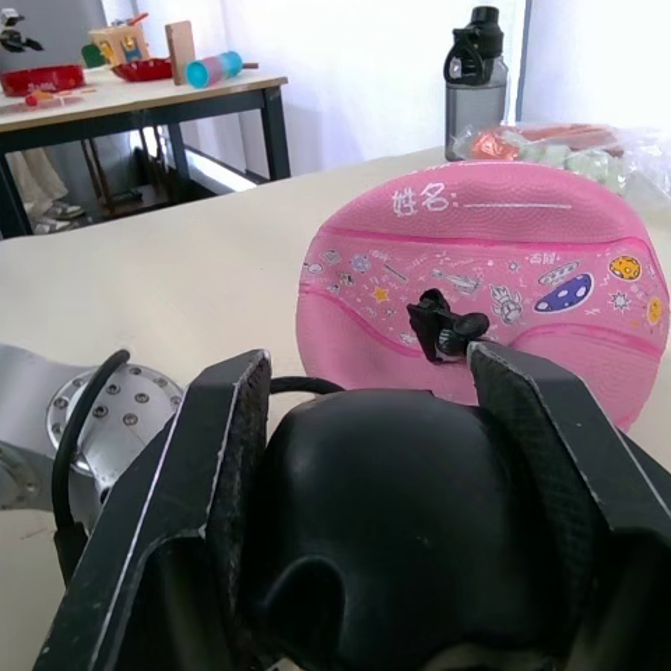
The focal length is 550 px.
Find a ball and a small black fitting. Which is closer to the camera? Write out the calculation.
Ball: pixel (484, 287), depth ≈ 25.4 cm
Small black fitting: pixel (445, 329), depth ≈ 23.0 cm
Compare the depths: 23.0 < 25.4
Closer to the camera: small black fitting
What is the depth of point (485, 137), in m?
0.689
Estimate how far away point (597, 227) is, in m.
0.232
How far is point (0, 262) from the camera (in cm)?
62.5
